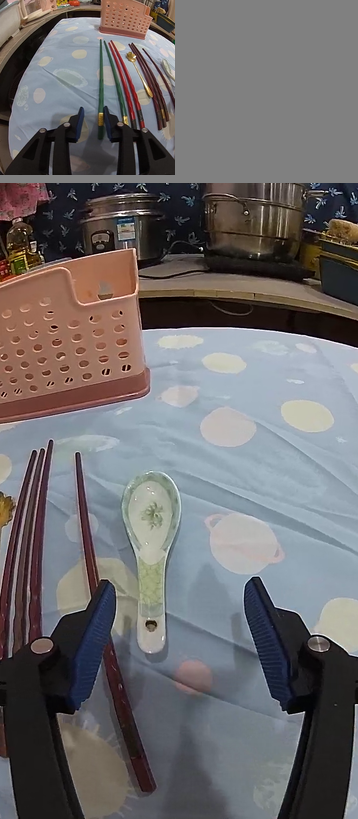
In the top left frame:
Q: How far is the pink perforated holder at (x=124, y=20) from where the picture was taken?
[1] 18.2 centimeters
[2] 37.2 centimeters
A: [1] 18.2 centimeters
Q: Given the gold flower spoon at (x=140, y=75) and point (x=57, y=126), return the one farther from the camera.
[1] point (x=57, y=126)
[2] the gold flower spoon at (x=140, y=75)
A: [2] the gold flower spoon at (x=140, y=75)
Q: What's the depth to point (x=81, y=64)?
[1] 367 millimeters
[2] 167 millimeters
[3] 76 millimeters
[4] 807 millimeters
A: [2] 167 millimeters
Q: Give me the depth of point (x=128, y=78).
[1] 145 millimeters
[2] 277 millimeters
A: [1] 145 millimeters
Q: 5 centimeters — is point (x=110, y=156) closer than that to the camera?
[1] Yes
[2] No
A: [2] No
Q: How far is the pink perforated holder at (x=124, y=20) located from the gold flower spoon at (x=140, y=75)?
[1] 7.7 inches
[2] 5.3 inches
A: [1] 7.7 inches
